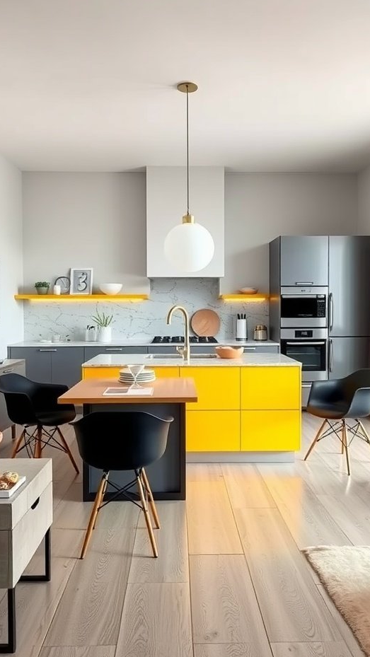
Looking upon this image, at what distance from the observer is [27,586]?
2.39 metres

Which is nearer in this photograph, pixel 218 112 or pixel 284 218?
pixel 218 112

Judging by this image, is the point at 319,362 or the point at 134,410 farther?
the point at 319,362

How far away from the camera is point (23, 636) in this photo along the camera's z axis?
2.03 m

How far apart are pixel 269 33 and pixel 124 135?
2192 millimetres

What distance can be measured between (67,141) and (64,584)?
4.24m

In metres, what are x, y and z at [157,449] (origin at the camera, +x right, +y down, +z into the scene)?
(-0.14, 0.63, 2.81)

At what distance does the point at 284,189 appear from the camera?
21.9ft

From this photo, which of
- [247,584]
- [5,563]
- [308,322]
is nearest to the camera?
[5,563]

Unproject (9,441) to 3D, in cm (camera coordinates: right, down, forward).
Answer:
(-163, 105, 505)

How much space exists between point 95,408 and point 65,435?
2076 mm

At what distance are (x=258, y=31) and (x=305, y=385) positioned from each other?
378 cm

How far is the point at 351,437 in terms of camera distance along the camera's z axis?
16.9 feet

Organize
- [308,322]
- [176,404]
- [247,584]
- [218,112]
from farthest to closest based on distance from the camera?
[308,322]
[218,112]
[176,404]
[247,584]

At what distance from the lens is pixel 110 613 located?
218cm

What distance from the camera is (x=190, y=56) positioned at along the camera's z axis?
3.54m

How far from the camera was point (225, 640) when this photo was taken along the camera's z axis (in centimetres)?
200

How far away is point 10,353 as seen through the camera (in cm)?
604

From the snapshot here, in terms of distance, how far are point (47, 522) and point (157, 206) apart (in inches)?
177

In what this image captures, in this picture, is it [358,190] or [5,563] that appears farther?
[358,190]

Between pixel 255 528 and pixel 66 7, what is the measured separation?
3056mm

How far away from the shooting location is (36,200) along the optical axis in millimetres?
6600

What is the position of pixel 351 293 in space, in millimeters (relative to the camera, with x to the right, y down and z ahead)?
(1879, -398, 6110)
